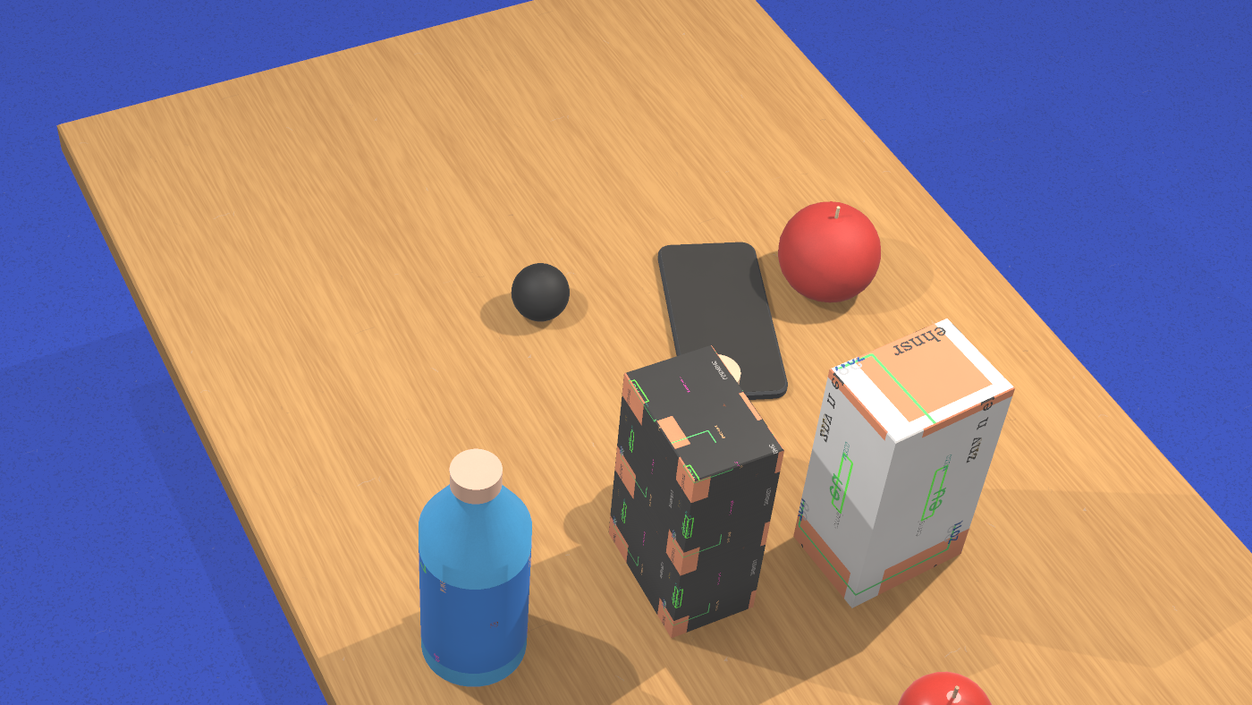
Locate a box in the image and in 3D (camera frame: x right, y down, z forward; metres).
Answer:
(692, 488), at (0.039, 0.079, 1.096)

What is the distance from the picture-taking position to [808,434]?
1.33 meters

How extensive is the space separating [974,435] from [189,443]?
1.51 metres

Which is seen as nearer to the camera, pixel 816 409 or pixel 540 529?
pixel 540 529

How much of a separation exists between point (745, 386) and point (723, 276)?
0.11m

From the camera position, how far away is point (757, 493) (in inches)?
44.52

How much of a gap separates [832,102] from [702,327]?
30.0 cm

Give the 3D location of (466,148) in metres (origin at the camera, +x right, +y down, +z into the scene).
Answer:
(-0.128, -0.163, 1.514)

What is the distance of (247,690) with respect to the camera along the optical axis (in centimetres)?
220.7

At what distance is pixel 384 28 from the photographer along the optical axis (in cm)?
306.4

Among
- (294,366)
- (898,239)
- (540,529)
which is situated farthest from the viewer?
(898,239)

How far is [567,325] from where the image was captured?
139.0 cm

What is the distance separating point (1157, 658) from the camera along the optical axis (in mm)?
1223

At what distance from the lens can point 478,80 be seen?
5.164 ft

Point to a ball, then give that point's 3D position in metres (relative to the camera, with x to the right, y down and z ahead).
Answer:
(540,292), at (-0.062, -0.044, 1.359)

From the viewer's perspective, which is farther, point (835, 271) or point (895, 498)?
point (835, 271)

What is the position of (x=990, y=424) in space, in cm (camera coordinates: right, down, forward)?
(22.4, 4.4, 116.1)

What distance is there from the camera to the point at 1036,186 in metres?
2.91

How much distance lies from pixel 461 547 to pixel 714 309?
0.38 m
